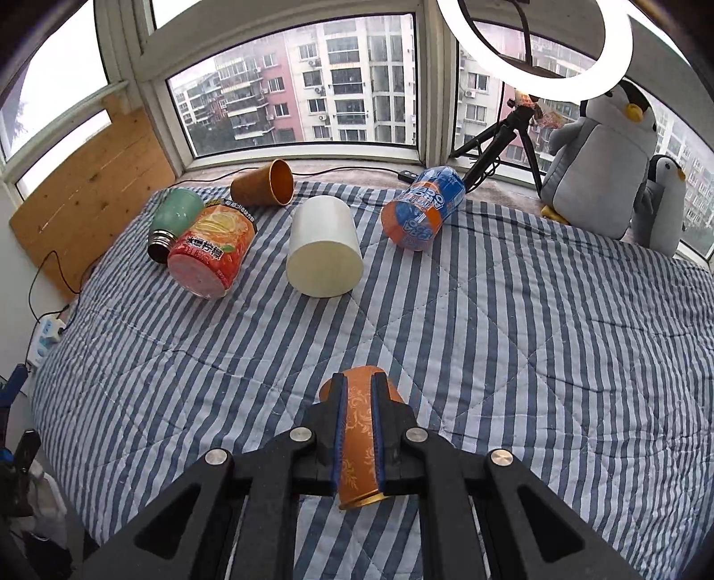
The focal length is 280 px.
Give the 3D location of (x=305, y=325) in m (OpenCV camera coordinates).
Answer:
(-0.050, 0.015, 0.263)

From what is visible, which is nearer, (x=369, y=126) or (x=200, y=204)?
(x=200, y=204)

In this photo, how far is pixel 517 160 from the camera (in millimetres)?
398

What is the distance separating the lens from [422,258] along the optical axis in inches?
11.80

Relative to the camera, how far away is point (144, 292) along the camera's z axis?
0.318 meters

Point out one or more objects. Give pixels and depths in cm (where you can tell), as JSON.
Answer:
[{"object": "red-labelled bottle", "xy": [209, 256], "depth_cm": 24.2}, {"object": "striped quilt", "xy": [535, 334], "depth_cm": 23.0}, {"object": "green flask", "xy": [172, 223], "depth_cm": 32.4}, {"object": "blue-orange bottle", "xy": [421, 207], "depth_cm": 26.5}, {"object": "ring light", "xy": [535, 40]}, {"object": "white cup", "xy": [323, 247], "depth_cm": 23.1}]

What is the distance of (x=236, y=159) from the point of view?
0.556m

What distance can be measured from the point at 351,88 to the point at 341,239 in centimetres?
40.6

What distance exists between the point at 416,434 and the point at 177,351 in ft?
0.924

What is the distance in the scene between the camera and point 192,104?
46.7 centimetres

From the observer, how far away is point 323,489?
0.216 ft

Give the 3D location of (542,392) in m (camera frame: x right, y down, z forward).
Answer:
(0.164, 0.074, 0.197)

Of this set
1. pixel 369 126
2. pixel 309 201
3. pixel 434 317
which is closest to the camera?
pixel 434 317

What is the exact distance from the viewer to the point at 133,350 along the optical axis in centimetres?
26.1

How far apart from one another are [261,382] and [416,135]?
19.51 inches

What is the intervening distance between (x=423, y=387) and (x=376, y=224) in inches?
8.50

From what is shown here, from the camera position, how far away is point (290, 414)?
0.213m

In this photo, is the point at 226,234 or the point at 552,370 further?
the point at 226,234
